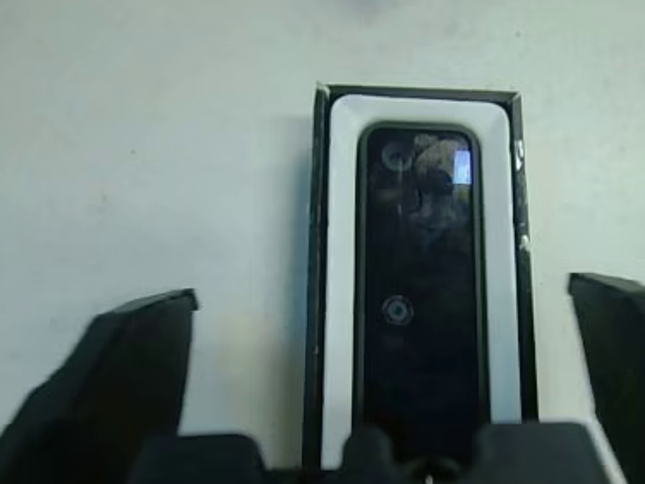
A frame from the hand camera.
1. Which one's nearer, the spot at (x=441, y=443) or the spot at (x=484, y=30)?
spot at (x=441, y=443)
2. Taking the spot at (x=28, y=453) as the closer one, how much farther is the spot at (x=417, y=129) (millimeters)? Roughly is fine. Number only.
50
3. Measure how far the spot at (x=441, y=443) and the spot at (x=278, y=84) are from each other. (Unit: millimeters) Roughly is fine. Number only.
105
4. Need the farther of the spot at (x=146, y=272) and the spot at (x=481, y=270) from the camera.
spot at (x=146, y=272)
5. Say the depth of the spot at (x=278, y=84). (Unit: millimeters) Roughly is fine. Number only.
150
